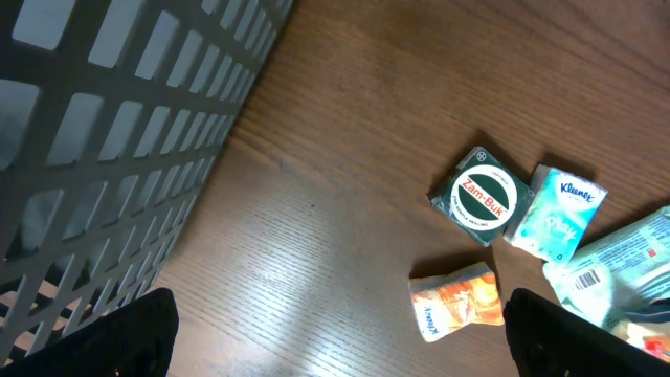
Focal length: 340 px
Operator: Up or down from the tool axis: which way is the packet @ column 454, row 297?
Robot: down
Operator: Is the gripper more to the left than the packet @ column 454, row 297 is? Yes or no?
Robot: yes
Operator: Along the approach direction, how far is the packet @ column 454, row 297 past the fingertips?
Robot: 14.8 cm
